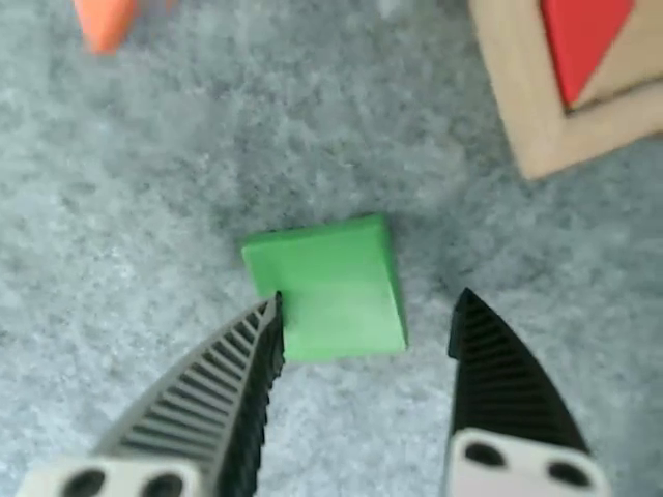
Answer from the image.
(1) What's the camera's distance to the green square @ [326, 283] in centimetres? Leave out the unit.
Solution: 11.8
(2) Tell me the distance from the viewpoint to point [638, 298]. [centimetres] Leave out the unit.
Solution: 12.6
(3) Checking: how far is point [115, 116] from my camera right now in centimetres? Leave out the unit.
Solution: 10.9
